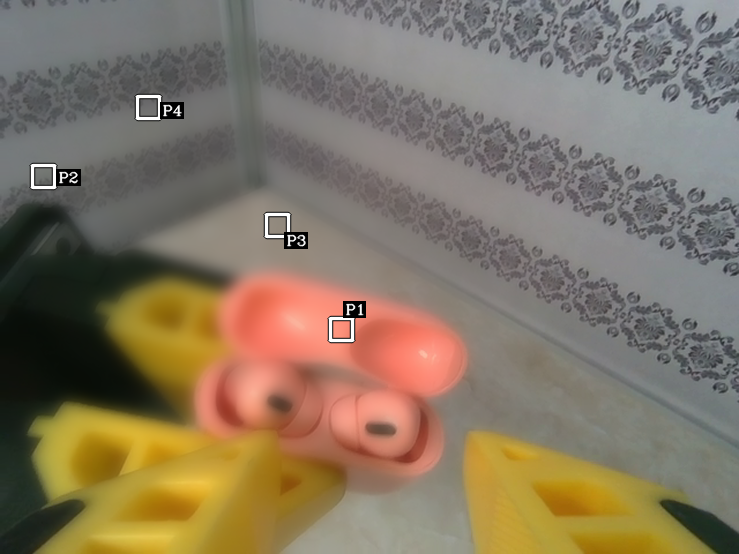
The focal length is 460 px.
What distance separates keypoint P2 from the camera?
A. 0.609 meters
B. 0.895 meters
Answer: A
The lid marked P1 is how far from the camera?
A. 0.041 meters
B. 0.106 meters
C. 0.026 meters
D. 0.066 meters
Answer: B
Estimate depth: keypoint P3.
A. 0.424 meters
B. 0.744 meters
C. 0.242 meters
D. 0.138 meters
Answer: B
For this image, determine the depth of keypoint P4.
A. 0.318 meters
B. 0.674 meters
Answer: B
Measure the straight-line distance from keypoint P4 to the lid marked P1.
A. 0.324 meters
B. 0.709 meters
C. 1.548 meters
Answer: B
